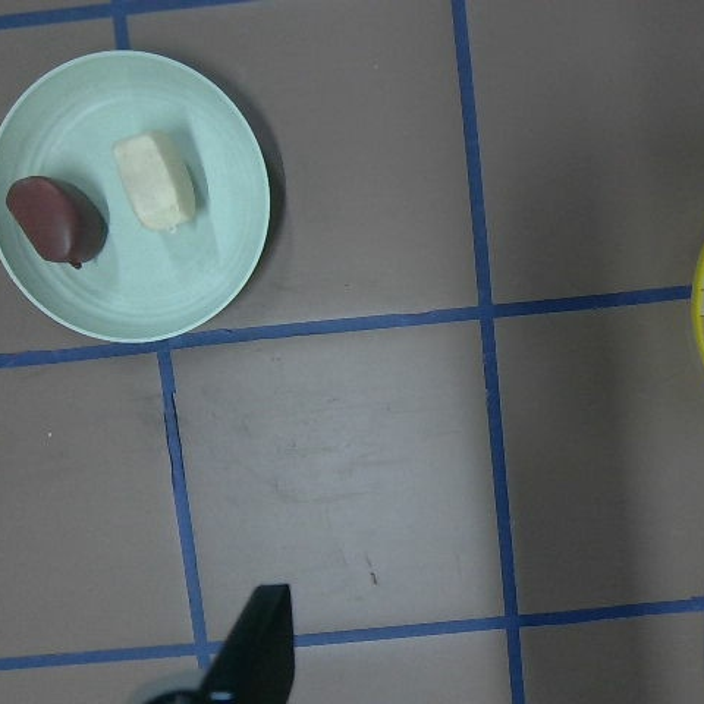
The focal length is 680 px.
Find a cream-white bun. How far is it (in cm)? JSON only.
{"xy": [157, 179], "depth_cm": 45.0}
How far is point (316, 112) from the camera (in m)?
0.49
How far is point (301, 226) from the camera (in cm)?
49.7
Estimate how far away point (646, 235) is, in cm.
49.5
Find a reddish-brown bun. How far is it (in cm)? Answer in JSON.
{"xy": [53, 220], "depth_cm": 45.7}
